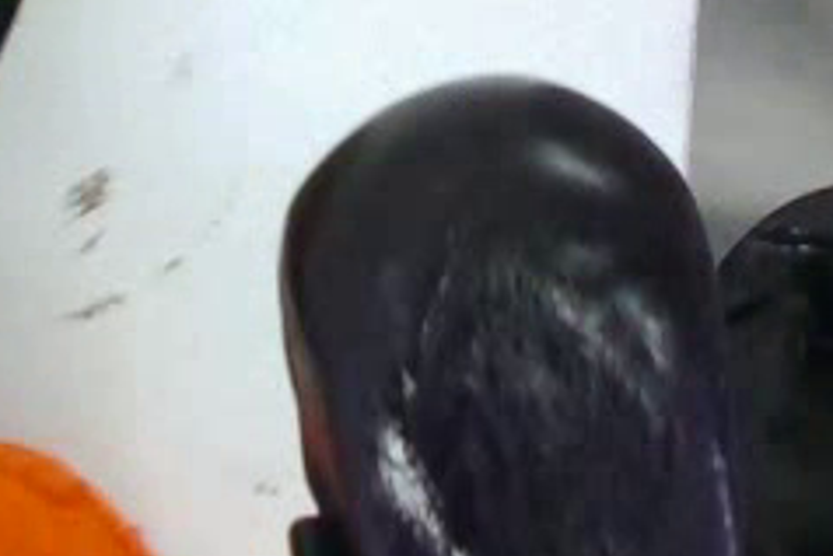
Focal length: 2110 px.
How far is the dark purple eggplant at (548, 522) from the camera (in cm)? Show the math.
Real size ≈ 3.2 cm
Edge pixels: (344, 538), (731, 508)
Apparent size = sqrt((731 - 344)^2 + (538 - 508)^2) = 388 px
Depth = focal length * real size / apparent size = 2110 * 3.2 / 388 = 17.4 cm
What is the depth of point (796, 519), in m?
0.794
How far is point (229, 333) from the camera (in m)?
0.358
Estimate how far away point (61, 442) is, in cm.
35.0
